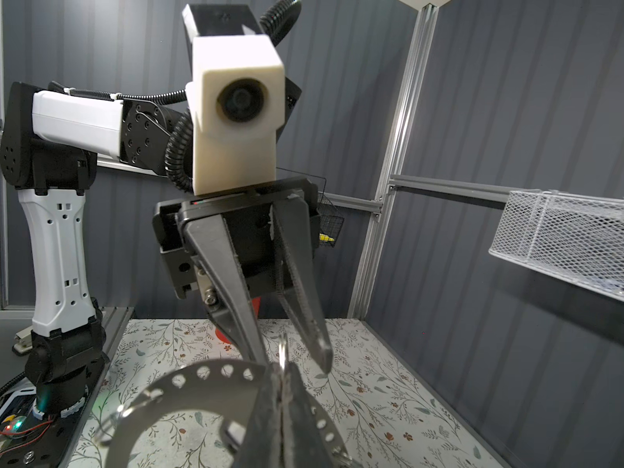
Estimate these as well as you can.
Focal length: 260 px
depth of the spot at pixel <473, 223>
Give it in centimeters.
66.2 centimeters.

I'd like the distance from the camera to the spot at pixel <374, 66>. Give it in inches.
32.1 inches.

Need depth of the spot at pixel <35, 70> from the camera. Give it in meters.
0.502 meters.

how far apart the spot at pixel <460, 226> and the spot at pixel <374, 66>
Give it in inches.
19.9 inches.

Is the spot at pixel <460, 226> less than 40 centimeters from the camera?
No.

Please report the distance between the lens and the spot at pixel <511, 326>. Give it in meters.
0.578 meters.

